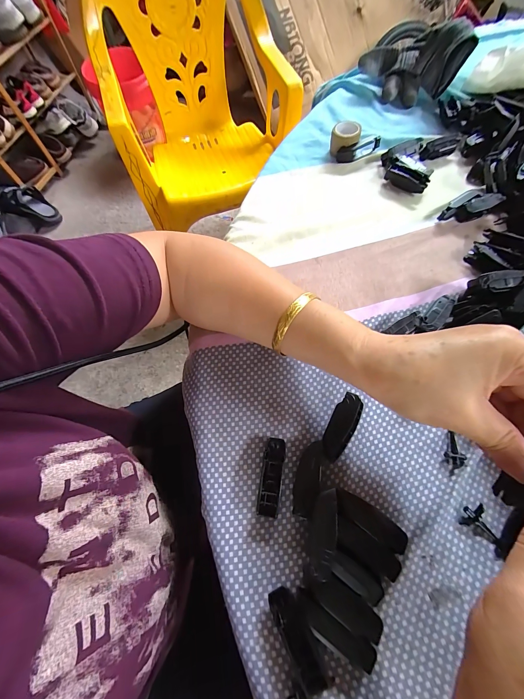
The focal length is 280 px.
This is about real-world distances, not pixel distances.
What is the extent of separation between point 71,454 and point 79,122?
88.81 inches

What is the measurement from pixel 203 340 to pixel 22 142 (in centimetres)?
195.7

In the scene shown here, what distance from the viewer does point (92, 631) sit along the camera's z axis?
0.182 metres

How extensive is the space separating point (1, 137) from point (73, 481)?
1.895 metres

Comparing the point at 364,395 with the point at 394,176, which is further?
the point at 394,176

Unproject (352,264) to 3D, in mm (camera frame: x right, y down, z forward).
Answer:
(95, -90, 298)

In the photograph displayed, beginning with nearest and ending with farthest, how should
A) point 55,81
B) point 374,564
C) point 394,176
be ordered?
point 374,564 → point 394,176 → point 55,81

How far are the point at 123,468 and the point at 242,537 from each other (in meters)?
0.107

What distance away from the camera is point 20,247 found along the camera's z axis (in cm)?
17.6

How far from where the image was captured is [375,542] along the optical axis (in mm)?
196

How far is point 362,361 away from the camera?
0.168 metres

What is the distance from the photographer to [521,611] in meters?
0.121

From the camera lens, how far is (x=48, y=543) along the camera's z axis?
0.161m

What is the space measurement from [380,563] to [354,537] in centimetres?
2.3

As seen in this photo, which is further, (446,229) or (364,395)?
(446,229)

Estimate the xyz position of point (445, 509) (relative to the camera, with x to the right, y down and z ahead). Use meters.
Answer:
(0.138, 0.120, 0.213)

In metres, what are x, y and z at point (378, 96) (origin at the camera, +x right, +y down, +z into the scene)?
(0.169, -0.367, 0.412)

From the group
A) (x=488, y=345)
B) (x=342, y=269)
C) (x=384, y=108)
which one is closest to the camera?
(x=488, y=345)

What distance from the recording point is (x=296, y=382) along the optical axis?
257mm

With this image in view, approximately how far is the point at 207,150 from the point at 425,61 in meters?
0.931

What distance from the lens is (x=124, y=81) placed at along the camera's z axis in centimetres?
131.3

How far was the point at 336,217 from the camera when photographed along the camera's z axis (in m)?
0.328

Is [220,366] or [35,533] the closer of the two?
[35,533]
